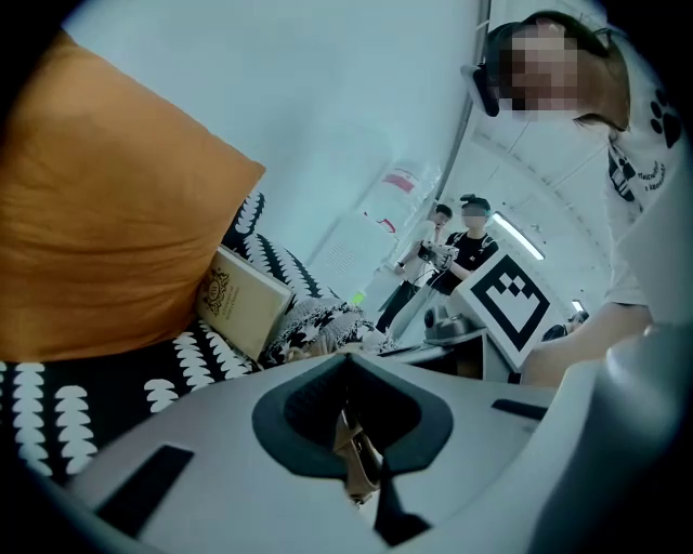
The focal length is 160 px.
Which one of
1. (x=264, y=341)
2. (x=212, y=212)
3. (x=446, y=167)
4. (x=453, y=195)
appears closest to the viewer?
(x=212, y=212)

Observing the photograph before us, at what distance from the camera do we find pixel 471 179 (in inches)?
82.41

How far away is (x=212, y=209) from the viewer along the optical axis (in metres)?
0.20

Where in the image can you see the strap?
(354,465)

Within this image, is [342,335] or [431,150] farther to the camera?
[431,150]

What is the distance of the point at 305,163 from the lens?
47.8cm

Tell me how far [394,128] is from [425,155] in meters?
0.80

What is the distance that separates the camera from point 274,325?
0.914 ft

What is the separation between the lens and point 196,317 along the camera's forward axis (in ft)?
0.94

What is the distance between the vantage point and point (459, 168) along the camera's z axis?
82.19 inches

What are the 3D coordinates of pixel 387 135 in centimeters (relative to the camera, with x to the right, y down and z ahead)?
(22.1, -70.3, 66.3)

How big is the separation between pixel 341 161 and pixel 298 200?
24.5 cm

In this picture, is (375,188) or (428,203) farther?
(428,203)

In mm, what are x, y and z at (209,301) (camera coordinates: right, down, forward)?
(-271, 53, 278)

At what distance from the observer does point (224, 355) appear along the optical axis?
0.817 feet

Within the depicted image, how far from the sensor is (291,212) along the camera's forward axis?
58.4 cm

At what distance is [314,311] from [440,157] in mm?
2351

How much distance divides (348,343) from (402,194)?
77.9cm
